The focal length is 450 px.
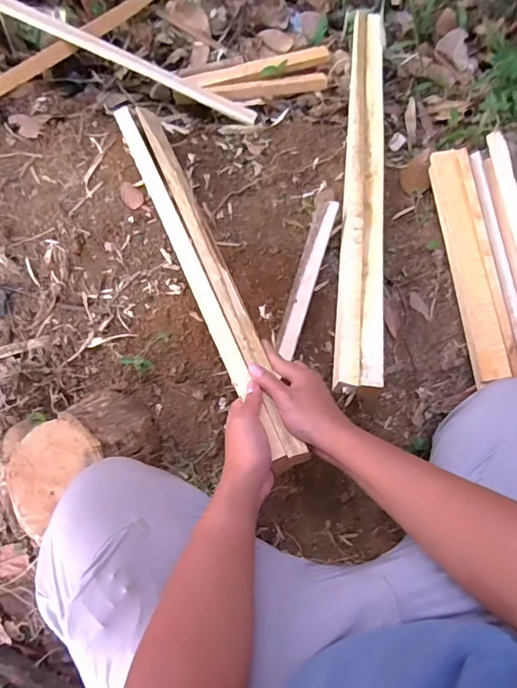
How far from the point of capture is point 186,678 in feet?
1.168

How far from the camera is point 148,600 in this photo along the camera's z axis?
42.0cm

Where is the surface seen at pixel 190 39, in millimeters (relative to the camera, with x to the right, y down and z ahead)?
(-165, -725, 1173)

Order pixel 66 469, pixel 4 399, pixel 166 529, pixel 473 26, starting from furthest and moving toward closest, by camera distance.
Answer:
pixel 473 26 > pixel 4 399 > pixel 66 469 > pixel 166 529

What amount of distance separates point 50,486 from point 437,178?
783 millimetres

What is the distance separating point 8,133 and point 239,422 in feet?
2.524

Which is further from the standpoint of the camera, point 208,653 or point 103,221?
point 103,221

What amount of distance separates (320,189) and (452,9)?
77.6cm

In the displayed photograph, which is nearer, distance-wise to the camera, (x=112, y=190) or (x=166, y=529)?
(x=166, y=529)

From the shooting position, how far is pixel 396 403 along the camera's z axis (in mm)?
713

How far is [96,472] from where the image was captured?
0.487 metres

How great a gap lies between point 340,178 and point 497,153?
0.819 feet

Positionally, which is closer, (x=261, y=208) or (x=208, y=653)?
(x=208, y=653)

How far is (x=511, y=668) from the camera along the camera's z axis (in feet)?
1.009

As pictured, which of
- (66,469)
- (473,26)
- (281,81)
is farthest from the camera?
(473,26)

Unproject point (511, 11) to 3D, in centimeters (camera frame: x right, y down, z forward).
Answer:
(65.5, -85.5, 127.9)

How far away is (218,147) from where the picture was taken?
0.922 meters

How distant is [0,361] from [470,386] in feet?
2.624

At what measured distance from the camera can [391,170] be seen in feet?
2.822

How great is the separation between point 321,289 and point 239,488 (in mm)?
397

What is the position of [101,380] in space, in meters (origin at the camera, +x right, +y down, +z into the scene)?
(-0.278, 0.067, 0.801)

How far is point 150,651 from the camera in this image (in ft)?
1.182

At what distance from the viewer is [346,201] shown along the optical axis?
2.627ft
